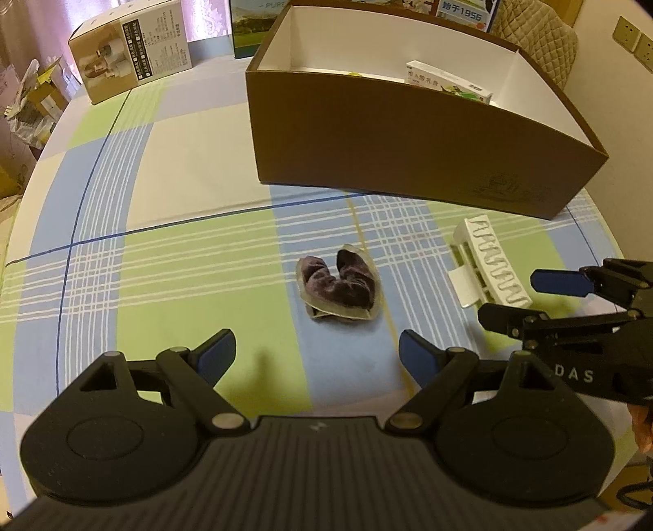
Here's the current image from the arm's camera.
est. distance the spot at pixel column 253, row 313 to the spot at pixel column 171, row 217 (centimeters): 13
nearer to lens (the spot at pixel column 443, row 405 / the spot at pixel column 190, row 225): spot at pixel column 443, row 405
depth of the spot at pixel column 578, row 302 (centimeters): 24
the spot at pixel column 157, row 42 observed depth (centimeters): 32
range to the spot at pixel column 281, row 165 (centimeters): 26
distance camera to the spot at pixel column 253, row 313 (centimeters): 22
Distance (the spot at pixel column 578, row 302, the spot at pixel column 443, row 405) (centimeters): 30
